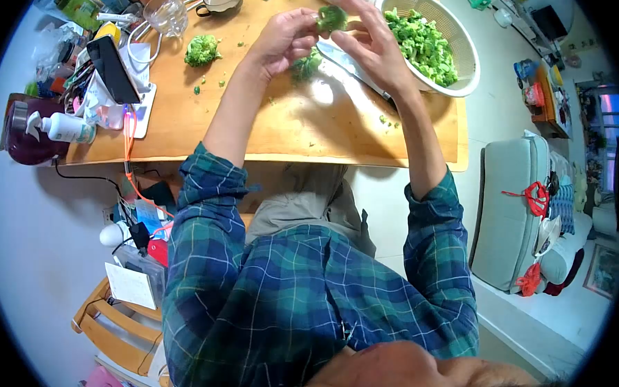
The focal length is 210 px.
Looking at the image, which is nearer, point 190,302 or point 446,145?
point 190,302

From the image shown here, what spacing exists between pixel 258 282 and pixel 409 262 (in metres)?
0.26

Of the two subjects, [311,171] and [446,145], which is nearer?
[446,145]

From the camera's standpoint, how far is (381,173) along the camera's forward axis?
1.12 m

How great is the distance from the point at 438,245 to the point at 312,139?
0.871ft

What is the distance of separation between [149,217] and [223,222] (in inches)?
19.29

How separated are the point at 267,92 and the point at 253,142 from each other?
0.293 ft

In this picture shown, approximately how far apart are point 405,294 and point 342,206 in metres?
0.30

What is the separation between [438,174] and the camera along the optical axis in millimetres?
275

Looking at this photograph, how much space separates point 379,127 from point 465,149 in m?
0.23

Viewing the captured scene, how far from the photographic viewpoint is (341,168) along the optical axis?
0.53 meters

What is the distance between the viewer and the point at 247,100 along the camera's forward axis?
0.26 m

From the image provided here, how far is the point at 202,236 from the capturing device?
0.833ft

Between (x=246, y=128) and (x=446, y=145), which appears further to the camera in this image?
(x=446, y=145)

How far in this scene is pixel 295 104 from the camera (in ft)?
1.10

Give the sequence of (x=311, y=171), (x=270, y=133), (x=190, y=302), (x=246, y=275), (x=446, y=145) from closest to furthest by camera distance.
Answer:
1. (x=190, y=302)
2. (x=246, y=275)
3. (x=270, y=133)
4. (x=446, y=145)
5. (x=311, y=171)

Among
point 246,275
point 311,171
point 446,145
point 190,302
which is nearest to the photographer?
point 190,302

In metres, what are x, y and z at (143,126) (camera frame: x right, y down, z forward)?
(-0.311, -0.122, 0.295)

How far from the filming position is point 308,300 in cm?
27.0

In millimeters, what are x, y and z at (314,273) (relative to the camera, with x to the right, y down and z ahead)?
(8, 129, 330)

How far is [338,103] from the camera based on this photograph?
0.34 metres

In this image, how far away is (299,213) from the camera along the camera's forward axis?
49.7 cm

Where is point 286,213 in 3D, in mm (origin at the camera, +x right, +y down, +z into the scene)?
(-53, 47, 488)
